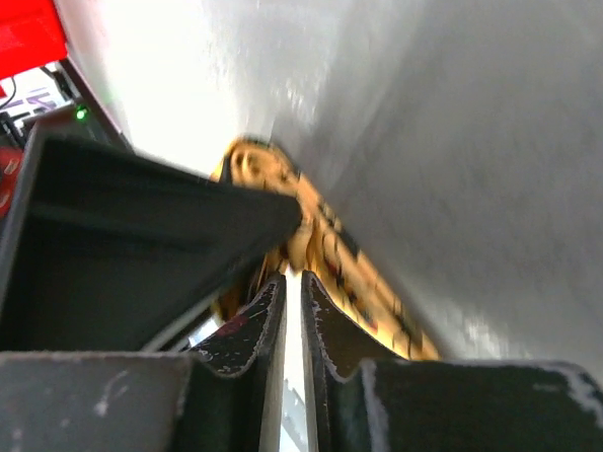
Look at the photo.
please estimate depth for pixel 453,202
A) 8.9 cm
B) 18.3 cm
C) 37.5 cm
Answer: A
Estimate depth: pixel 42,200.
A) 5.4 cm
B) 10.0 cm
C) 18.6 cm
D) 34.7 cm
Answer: B
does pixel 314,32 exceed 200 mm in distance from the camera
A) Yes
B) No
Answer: B
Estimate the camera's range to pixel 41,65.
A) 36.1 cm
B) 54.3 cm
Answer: A
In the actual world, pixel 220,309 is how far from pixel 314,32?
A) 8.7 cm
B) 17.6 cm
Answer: A
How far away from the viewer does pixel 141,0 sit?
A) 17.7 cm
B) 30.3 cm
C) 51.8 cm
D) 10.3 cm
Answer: A
